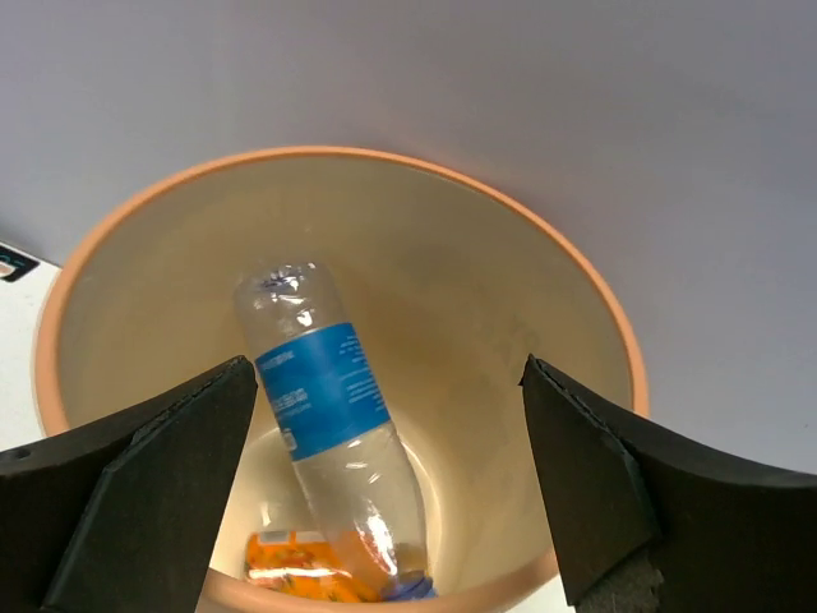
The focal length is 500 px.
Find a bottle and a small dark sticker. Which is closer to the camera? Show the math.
Bottle: pixel (352, 469), depth ≈ 25.1 cm
Small dark sticker: pixel (15, 264), depth ≈ 49.5 cm
Depths: 25.1 < 49.5
Answer: bottle
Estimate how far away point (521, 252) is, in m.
0.285
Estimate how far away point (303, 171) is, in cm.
28.0
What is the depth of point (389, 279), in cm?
34.0
